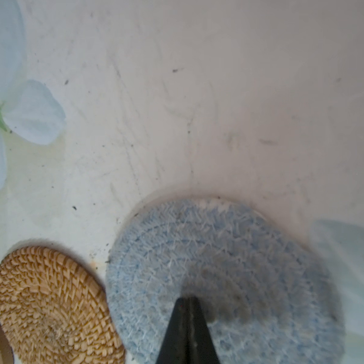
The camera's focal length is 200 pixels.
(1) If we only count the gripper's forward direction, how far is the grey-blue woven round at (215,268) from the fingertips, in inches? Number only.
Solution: 0.2
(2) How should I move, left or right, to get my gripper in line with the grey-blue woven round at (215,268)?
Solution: right
